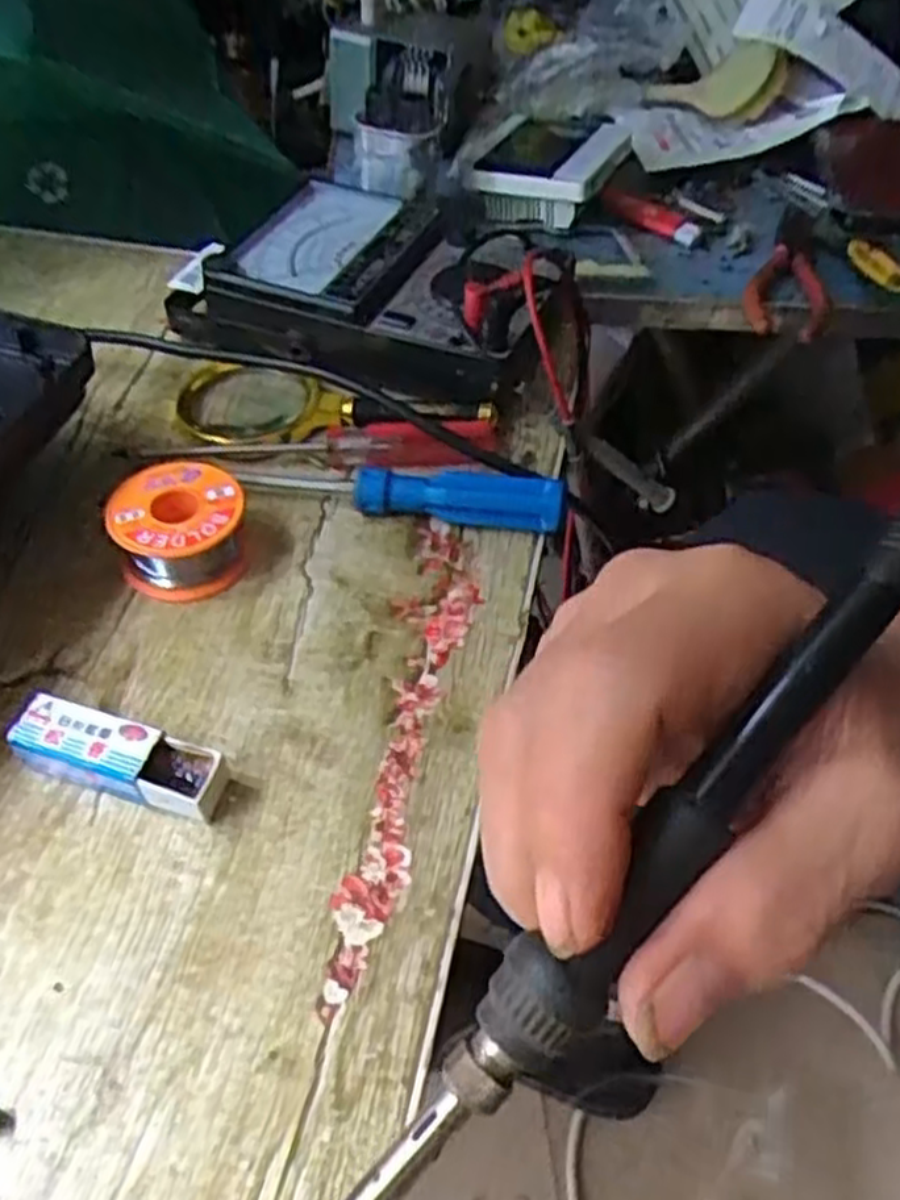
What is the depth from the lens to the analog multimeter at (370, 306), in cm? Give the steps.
Opposite edges: (170, 287), (517, 378)
Real size parallel to the image plane ≈ 18.9 cm
Size in pixels = √((517 - 170)² + (378 - 287)²) = 359 px
Focal length ≈ 960 px
Distance = focal length × real size / size in pixels = 960 × 18.9 / 359 = 50.5 cm
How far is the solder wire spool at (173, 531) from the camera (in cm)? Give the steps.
Opposite edges: (102, 518), (244, 518)
Real size parallel to the image plane ≈ 5.9 cm
Size in pixels = 244 - 102 = 142 px
Distance = focal length × real size / size in pixels = 960 × 5.9 / 142 = 39.9 cm
